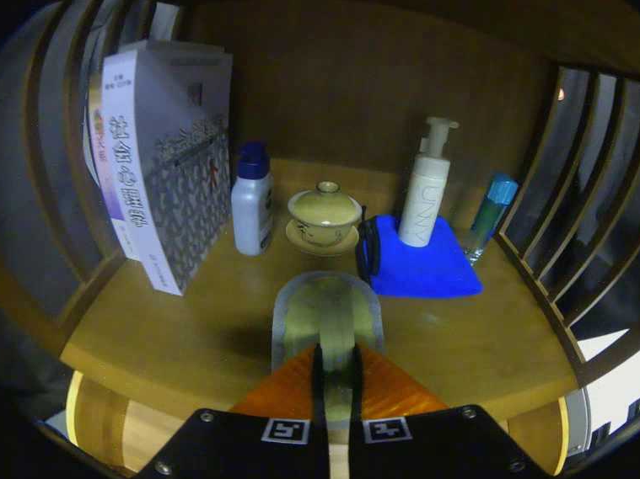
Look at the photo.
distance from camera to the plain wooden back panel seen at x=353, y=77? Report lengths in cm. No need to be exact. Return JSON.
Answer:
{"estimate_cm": 29}
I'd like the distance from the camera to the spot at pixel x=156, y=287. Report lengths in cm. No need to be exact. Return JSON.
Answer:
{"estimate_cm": 24}
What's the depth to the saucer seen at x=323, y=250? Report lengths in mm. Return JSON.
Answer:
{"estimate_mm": 319}
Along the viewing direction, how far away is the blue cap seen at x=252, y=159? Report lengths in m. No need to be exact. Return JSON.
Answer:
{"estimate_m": 0.24}
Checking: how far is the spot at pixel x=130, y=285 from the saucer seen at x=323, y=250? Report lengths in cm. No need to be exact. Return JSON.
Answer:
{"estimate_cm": 23}
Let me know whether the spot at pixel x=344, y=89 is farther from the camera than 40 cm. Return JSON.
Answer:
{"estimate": false}
